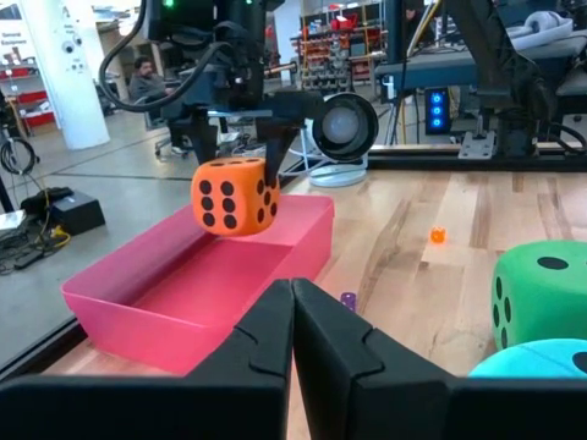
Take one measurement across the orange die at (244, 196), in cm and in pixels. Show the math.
Real size ≈ 9.7 cm
Opposite edges: (192, 196), (279, 196)
Size in the image = 279 − 192 = 87 px
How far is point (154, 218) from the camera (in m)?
3.172
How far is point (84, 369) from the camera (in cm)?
34.9
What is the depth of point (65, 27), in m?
4.964
